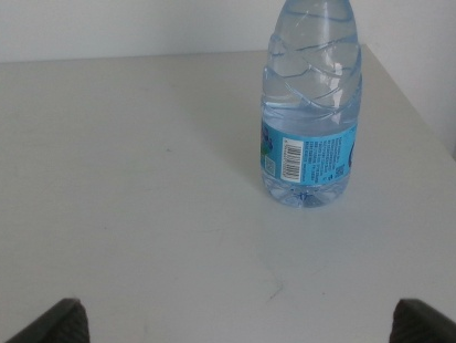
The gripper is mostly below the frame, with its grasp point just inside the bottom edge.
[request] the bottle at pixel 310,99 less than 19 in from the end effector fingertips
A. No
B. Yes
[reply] B
